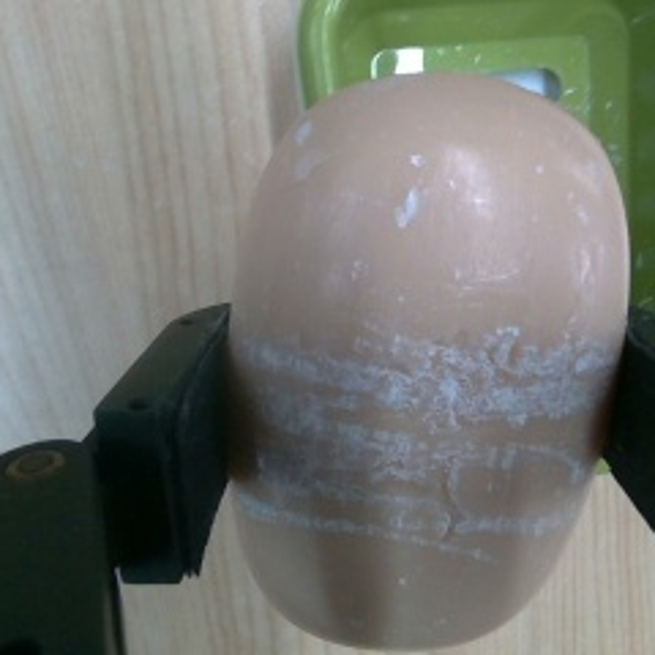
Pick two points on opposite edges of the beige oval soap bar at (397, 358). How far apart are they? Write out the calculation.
Actual span ~ 4.9 cm
Edge pixels: (229, 342), (609, 380)
Span in pixels = sqrt((609 - 229)**2 + (380 - 342)**2) = 382 px
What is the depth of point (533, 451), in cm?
7.3
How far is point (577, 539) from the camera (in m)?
0.195
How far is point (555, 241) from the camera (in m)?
0.068
